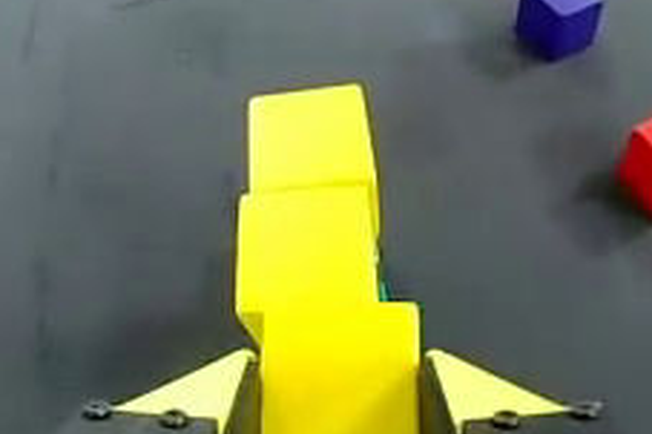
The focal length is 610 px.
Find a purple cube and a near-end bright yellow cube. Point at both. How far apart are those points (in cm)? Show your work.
Purple cube: pixel (561, 1), depth: about 26.4 cm
Near-end bright yellow cube: pixel (305, 239), depth: about 13.1 cm
Difference in the image plane: about 13.9 cm
Depth difference = 26.4 - 13.1 = 13.3 cm
Distance = sqrt(difference in the image plane^2 + depth difference^2) = sqrt(13.9^2 + 13.3^2) = 19.2 cm
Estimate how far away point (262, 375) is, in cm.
10.4
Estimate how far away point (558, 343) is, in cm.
19.7
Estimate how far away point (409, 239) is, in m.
0.229
